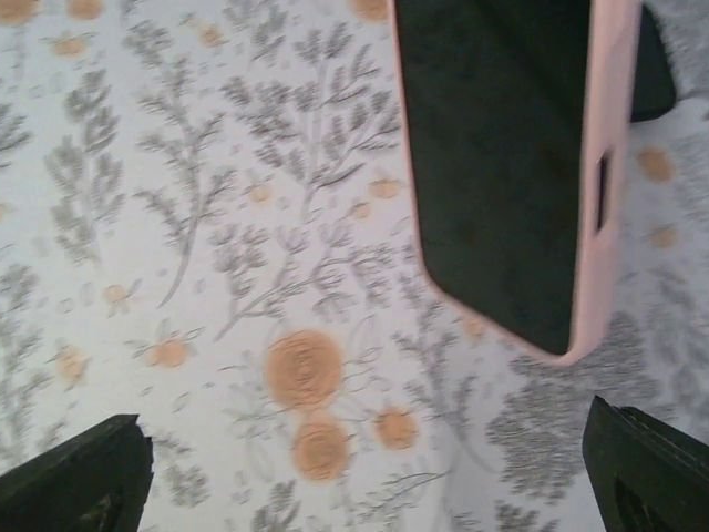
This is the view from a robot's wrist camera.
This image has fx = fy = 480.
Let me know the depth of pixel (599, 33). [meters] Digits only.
0.090
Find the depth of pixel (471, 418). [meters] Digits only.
0.246
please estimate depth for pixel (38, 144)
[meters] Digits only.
0.251
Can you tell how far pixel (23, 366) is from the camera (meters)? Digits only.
0.231
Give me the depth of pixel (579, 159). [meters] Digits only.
0.102
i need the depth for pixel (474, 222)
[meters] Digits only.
0.144
